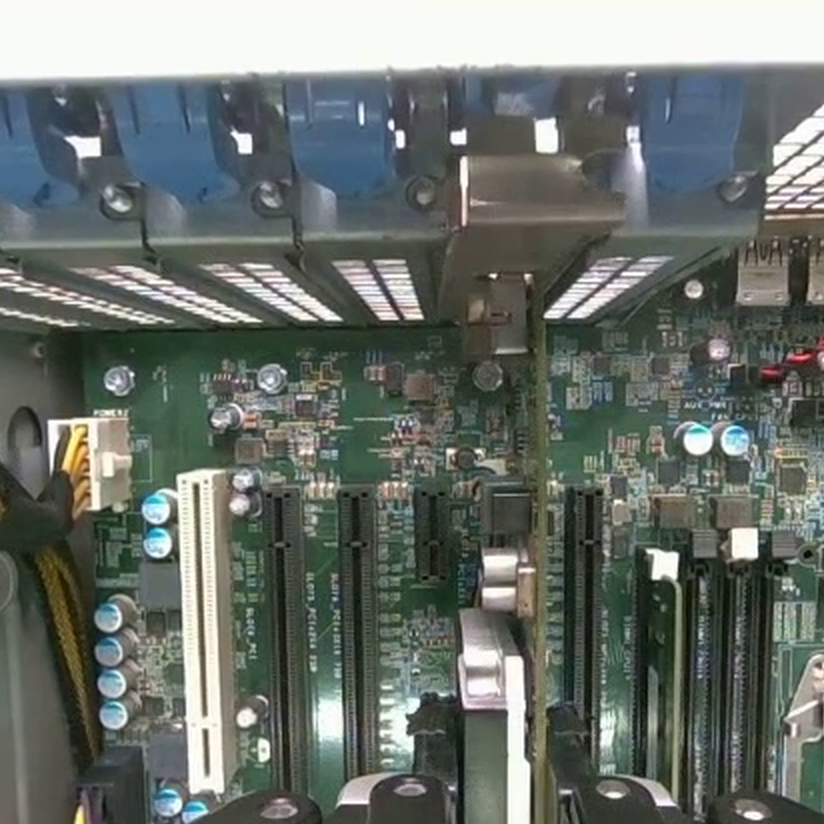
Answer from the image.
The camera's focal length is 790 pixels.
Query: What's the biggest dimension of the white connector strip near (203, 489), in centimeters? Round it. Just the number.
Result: 9
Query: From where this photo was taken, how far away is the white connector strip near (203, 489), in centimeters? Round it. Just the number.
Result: 20
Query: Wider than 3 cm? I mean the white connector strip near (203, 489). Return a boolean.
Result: false
